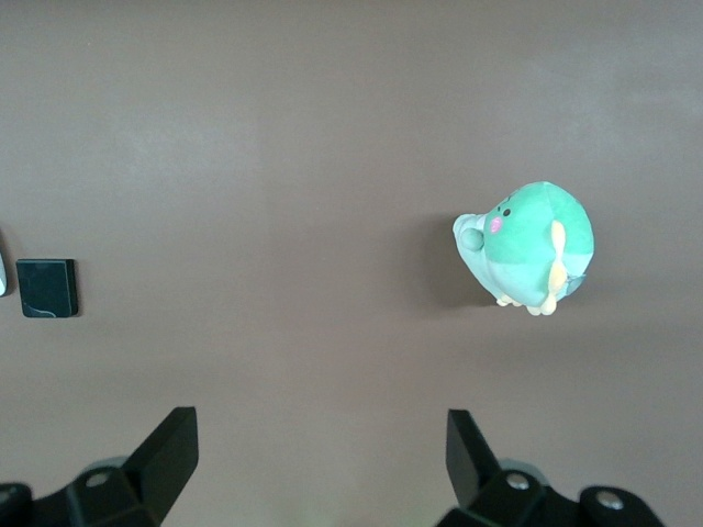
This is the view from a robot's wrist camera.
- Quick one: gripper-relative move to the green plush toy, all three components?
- Right 18.0 centimetres, up 4.6 centimetres, forward 24.6 centimetres
